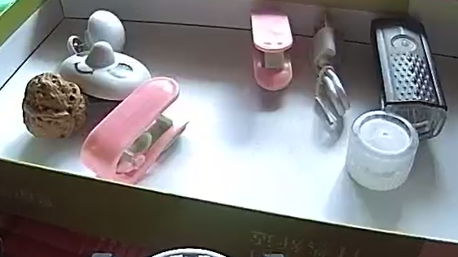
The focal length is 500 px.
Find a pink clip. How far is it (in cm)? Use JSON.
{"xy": [134, 135], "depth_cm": 18.7}
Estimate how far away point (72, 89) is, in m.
0.213
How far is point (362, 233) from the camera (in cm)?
13.1
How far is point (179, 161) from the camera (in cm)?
20.6
